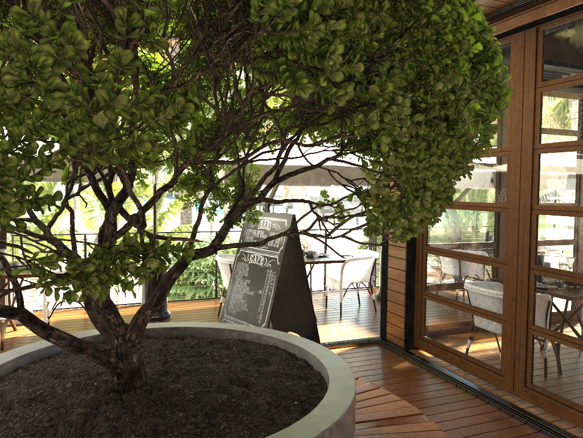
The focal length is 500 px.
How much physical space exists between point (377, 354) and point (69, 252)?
11.7 ft

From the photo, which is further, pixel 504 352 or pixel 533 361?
pixel 504 352

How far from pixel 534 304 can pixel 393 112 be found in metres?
3.42

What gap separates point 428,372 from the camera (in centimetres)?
451

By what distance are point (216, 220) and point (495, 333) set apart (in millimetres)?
58303

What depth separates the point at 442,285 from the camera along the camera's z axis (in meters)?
4.76

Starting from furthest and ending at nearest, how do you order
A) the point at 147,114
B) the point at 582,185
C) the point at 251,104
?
the point at 582,185, the point at 251,104, the point at 147,114

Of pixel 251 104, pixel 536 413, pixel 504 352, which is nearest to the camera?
pixel 251 104

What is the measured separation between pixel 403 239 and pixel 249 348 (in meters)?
1.42

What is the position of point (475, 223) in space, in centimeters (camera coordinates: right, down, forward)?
(159, 12, 435)

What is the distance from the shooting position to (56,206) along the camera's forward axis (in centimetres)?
84

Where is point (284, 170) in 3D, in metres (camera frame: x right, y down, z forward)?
(-0.07, -0.40, 5.19)

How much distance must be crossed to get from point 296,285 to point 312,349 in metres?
2.32

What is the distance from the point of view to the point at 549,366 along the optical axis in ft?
12.0

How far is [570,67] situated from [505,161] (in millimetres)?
842

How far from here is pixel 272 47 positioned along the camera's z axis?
0.91 m

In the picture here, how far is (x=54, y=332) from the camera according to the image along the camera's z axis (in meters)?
1.75

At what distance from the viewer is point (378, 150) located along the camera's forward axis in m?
1.08

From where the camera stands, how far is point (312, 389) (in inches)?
81.7

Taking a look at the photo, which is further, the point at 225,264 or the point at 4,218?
the point at 225,264

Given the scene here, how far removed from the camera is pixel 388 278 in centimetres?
535

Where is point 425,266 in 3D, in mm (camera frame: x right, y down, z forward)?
(1323, 564, 4981)

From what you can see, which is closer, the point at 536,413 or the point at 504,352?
the point at 536,413
